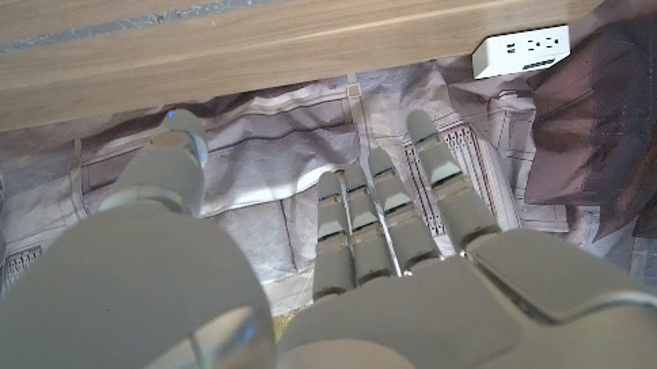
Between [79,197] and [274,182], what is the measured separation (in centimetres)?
37.2

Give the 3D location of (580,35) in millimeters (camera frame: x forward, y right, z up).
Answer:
(528, 454, 245)

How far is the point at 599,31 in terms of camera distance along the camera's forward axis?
1.709 ft

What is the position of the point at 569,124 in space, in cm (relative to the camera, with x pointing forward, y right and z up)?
(55.7, 46.7, 10.7)

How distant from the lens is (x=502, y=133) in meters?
0.574

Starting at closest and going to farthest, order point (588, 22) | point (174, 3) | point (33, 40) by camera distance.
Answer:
1. point (174, 3)
2. point (33, 40)
3. point (588, 22)

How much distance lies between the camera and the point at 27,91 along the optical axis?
1.755 ft

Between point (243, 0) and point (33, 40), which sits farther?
point (33, 40)

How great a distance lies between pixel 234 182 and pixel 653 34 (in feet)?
2.635

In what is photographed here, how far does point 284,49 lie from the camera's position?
1.579 feet

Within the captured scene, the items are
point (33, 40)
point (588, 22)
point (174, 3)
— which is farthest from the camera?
point (588, 22)

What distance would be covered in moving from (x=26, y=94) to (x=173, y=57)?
270 millimetres

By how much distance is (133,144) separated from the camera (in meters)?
0.641

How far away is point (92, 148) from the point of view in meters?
0.664

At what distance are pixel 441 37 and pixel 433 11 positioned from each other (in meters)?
0.085

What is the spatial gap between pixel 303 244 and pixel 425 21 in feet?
1.382

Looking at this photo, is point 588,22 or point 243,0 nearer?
point 243,0

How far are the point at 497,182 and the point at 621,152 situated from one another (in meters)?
0.251

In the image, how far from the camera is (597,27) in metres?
0.520

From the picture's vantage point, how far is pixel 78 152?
0.672m

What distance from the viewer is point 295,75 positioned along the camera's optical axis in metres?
0.584

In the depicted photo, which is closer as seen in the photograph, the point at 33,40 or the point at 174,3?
the point at 174,3

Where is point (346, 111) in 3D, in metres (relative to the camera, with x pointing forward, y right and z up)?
(0.632, 0.041, 0.134)
